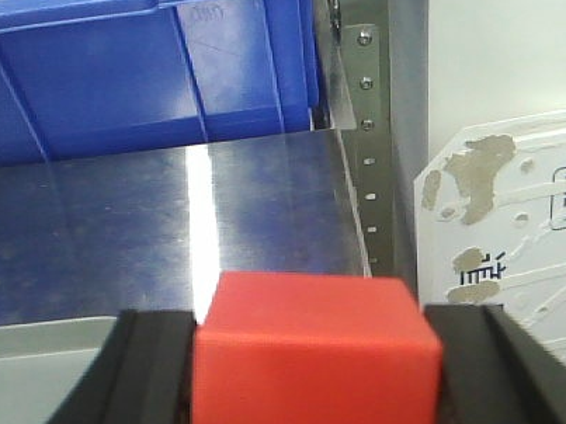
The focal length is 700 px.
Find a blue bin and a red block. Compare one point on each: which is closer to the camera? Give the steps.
Blue bin: pixel (177, 41), depth ≈ 51.5 cm
Red block: pixel (315, 379), depth ≈ 8.7 cm
Compare the depths: 8.7 < 51.5
Answer: red block
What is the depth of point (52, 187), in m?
0.536
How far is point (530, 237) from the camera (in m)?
0.947
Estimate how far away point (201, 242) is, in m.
0.463
